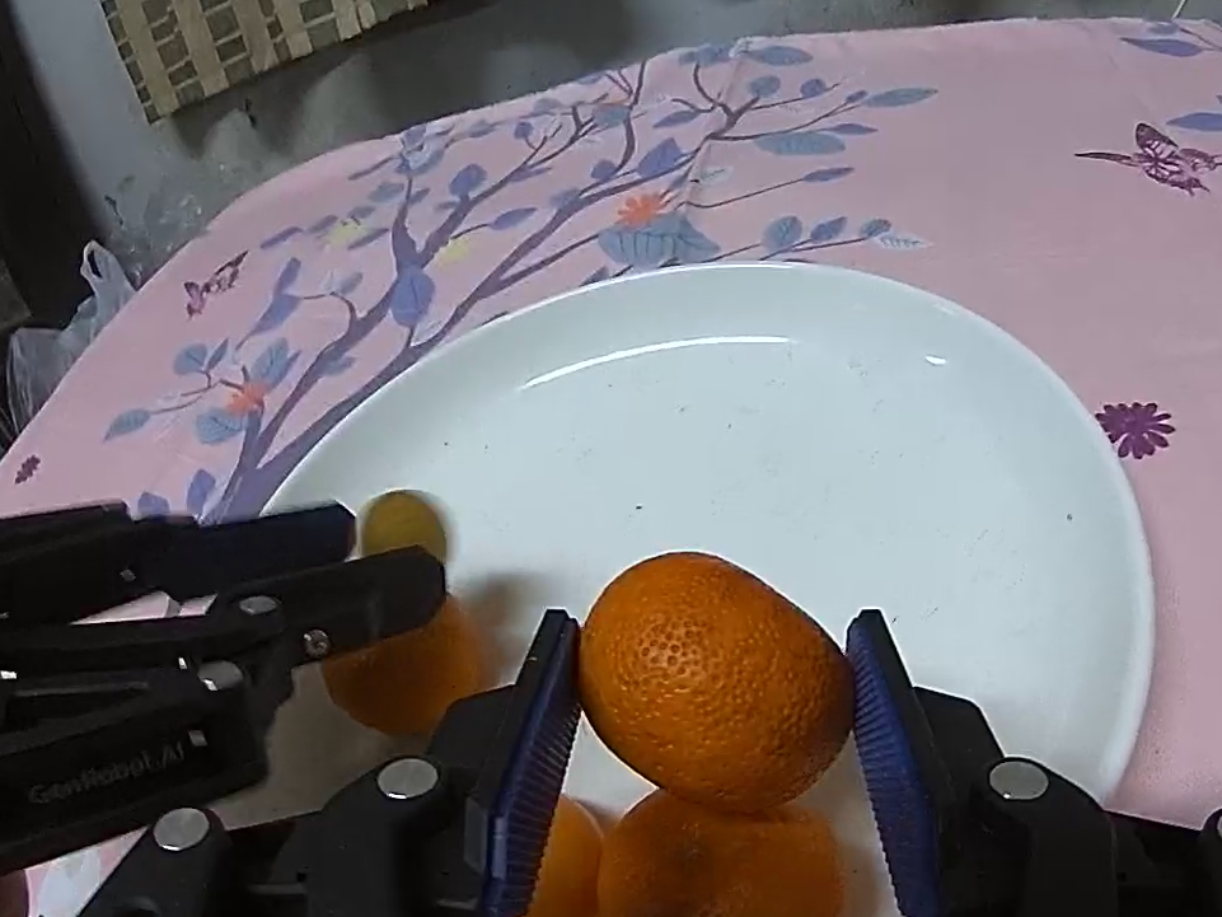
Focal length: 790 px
Q: Can you confirm whether the mandarin at pixel 707,678 is wider than 0.017 m? (Y/N)
A: Y
Q: In the wrist camera image, which vertical direction is the white plate at pixel 834,431 from the mandarin at pixel 707,678? Reply with down or up.
A: up
Q: Does sliding the mandarin at pixel 707,678 across to the white plate at pixel 834,431 bring it closer to the camera or take it farther from the camera?
A: farther
Q: In this wrist photo, which way must the white plate at pixel 834,431 be shifted sideways to sit at the horizontal centre?
A: left
